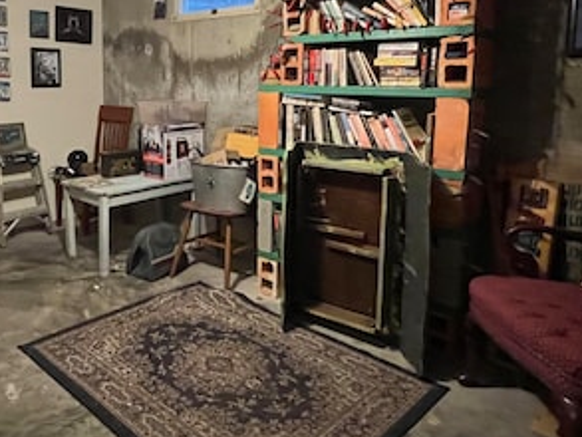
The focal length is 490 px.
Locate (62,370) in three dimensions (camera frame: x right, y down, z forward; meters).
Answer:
(-1.05, 0.67, 2.22)

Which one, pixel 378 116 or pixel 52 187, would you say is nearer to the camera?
pixel 378 116

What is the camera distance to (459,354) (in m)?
2.66

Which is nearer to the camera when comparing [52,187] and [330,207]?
[330,207]

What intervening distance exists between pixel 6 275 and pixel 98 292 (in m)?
0.74

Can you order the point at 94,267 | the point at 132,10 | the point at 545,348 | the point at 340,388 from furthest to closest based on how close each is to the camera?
the point at 132,10
the point at 94,267
the point at 340,388
the point at 545,348

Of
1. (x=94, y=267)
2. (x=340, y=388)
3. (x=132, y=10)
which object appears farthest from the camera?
(x=132, y=10)

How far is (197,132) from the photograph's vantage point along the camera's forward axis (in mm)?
3662

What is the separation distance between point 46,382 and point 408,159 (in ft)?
6.20

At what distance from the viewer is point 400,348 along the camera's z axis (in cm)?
264

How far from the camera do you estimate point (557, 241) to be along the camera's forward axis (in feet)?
8.39

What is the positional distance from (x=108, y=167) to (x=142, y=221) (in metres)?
0.86

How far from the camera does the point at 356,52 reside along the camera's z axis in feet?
8.64

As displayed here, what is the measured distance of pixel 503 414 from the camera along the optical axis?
7.46 feet

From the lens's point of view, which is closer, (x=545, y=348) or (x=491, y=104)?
(x=545, y=348)

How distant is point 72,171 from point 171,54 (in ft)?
4.30

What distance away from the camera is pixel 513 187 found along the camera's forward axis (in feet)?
8.65

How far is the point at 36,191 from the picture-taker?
13.3 ft

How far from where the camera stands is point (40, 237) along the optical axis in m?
3.95

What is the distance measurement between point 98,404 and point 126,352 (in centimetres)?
37

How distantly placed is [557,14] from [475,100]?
567 mm

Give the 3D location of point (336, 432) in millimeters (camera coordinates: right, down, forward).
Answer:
(139, 768, 2047)

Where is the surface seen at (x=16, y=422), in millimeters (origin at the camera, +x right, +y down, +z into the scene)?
(-1075, 771, 1903)
